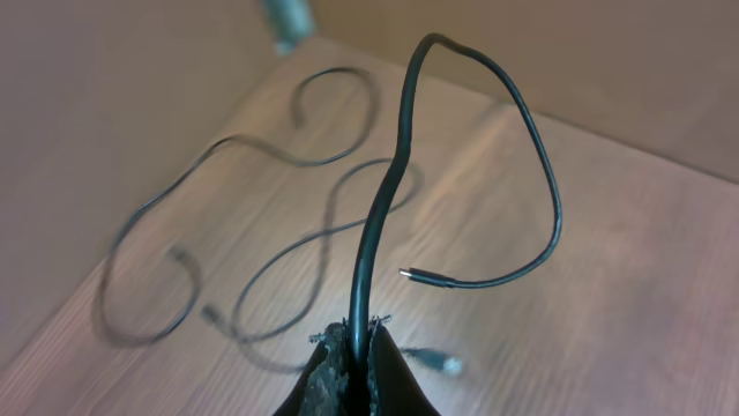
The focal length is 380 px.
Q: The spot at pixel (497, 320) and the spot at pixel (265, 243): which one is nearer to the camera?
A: The closer one is the spot at pixel (497, 320).
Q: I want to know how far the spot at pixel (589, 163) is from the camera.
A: Estimated at 49.6 centimeters.
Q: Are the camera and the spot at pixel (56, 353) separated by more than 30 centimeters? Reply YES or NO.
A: YES
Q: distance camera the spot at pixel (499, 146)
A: Looks like 53.0 centimeters.
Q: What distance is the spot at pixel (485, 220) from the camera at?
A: I'd estimate 48.7 centimeters.
